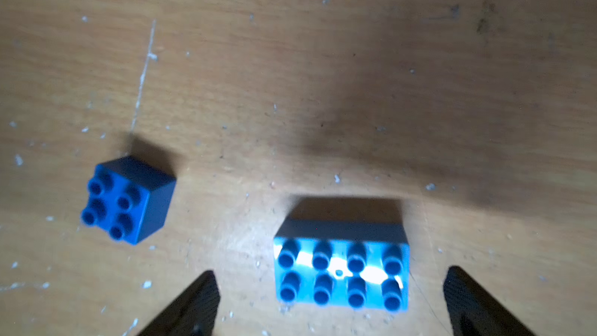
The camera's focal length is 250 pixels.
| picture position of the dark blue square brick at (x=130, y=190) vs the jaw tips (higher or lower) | Higher |
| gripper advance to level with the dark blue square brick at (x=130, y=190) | 4 cm |
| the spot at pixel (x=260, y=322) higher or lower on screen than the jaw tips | Lower |
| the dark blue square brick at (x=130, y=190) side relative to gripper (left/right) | Left |
